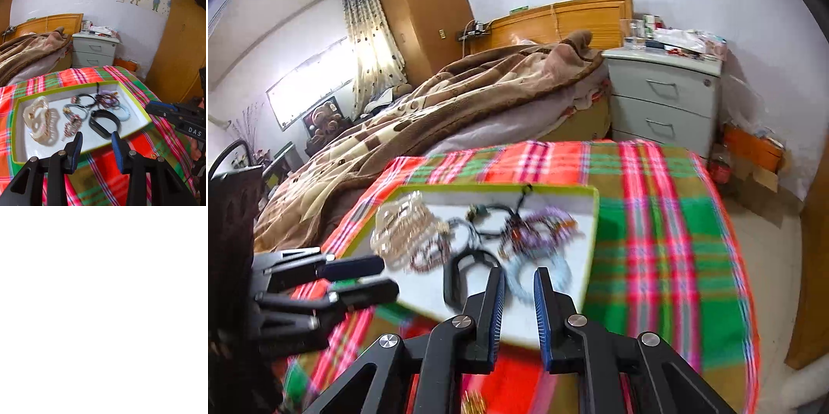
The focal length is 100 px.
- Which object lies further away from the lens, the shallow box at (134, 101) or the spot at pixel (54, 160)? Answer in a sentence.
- Looking at the shallow box at (134, 101) and the spot at pixel (54, 160), the one further back is the shallow box at (134, 101).
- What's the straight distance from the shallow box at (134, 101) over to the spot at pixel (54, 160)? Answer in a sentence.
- As the crow flies, the shallow box at (134, 101) to the spot at pixel (54, 160) is 8.6 in.
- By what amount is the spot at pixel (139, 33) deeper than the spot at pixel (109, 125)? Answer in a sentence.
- Relative to the camera, the spot at pixel (139, 33) is deeper than the spot at pixel (109, 125) by 30.1 in.
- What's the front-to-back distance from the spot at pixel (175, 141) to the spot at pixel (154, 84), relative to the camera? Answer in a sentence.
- Relative to the camera, the spot at pixel (154, 84) is deeper than the spot at pixel (175, 141) by 36.4 in.
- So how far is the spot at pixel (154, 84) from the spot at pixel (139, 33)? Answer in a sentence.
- Measured point to point, the spot at pixel (154, 84) and the spot at pixel (139, 33) are 27.7 in apart.
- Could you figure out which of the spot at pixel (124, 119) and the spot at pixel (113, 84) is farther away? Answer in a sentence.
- For the spot at pixel (124, 119) versus the spot at pixel (113, 84), the deeper object is the spot at pixel (113, 84).
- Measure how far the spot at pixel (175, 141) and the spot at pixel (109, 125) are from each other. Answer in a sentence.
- A straight line from the spot at pixel (175, 141) to the spot at pixel (109, 125) would be 8.3 in long.
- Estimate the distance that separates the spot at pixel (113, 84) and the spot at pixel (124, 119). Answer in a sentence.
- The distance separating the spot at pixel (113, 84) and the spot at pixel (124, 119) is roughly 4.4 in.
